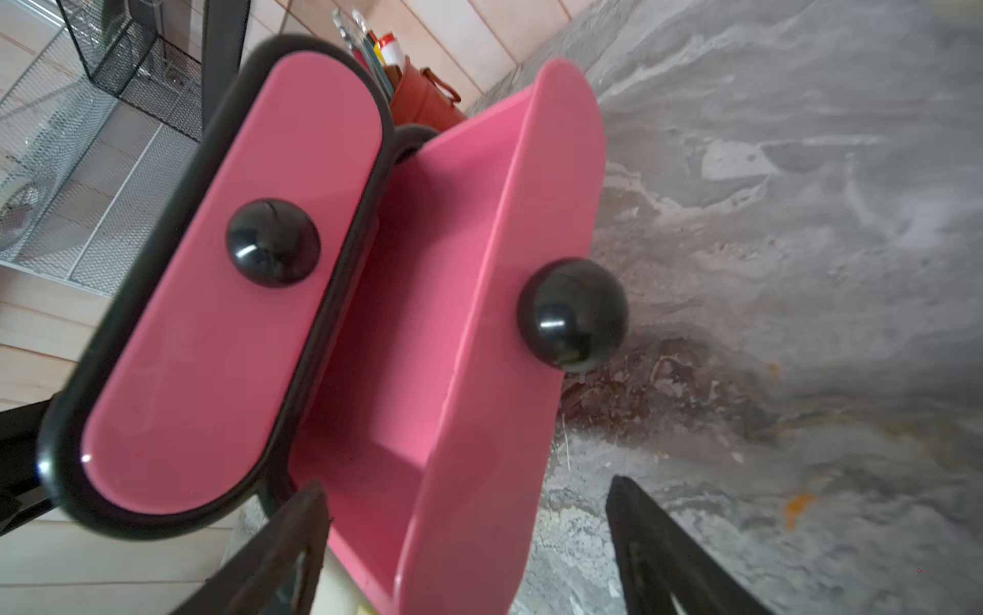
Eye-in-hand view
If the gripper moves 2 cm in the direction it points, is it still short of the black knob seen at (271, 238), or not?
A) No B) Yes
B
Which way and how far, horizontally and vertically, to line the fingers up with the black knob seen at (271, 238)?
A) right: 7 cm, up: 5 cm B) right: 7 cm, down: 5 cm C) left: 7 cm, down: 5 cm D) left: 7 cm, up: 5 cm
D
